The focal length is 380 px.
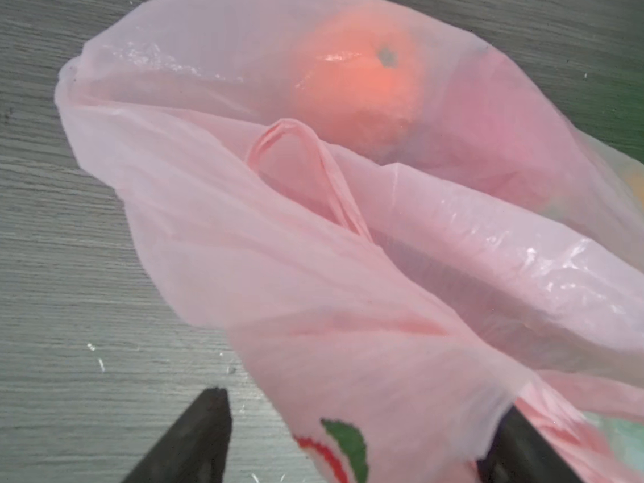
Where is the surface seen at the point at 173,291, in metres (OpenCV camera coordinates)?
(-0.076, 0.023, 0.207)

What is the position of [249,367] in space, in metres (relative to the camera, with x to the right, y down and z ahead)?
(-0.020, 0.034, 0.118)

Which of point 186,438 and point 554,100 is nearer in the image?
point 186,438

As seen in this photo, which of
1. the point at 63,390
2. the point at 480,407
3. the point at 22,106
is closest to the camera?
the point at 480,407

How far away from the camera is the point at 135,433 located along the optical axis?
23.9 cm

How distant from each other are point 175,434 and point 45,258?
7.34 inches

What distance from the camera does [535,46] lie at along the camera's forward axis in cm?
24.1

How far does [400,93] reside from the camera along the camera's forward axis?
226 mm

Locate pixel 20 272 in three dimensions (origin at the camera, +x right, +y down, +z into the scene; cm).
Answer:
(-16.3, 1.4, 22.1)

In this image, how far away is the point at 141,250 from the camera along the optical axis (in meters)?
0.220

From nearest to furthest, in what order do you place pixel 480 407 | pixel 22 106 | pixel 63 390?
pixel 480 407 < pixel 22 106 < pixel 63 390

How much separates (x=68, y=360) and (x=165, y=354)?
0.051m

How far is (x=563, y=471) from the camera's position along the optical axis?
0.071m

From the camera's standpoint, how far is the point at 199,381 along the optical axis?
0.789 ft

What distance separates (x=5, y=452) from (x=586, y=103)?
40.8 centimetres

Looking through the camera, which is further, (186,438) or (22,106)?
(22,106)

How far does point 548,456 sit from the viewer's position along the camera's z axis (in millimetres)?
74

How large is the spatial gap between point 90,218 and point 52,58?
3.30 inches

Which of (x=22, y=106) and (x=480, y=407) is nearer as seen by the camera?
(x=480, y=407)

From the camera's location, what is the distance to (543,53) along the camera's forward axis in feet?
0.793

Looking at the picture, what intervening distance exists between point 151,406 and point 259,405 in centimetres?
6.1

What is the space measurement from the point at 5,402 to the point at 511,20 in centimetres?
37.0

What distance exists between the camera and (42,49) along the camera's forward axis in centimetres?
20.7
